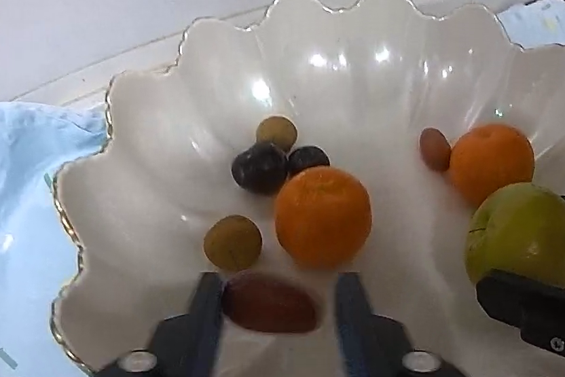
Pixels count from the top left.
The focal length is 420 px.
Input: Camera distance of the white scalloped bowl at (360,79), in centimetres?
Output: It's roughly 25.1 centimetres from the lens.
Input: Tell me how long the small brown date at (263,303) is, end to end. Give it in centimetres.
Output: Best guess, 2.8 centimetres.
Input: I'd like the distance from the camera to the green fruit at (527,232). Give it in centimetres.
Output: Close to 12.2 centimetres.
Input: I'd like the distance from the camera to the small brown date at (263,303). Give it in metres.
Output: It's about 0.113 metres away.
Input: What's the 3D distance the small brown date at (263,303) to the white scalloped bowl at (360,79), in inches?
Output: Roughly 7.0 inches.
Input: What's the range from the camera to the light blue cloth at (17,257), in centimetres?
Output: Roughly 20.6 centimetres.
